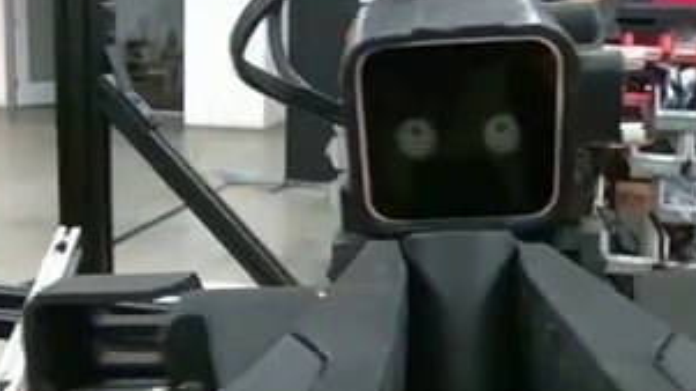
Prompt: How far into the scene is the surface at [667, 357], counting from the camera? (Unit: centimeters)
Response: roughly 7 cm

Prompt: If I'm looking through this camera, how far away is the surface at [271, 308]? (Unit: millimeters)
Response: roughly 144 mm

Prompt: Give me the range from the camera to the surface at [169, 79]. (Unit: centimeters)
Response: roughly 490 cm

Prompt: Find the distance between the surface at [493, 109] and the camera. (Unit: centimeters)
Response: roughly 15 cm

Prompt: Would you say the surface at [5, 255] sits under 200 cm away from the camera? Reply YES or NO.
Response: NO

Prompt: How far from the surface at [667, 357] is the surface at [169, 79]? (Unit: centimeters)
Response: roughly 504 cm

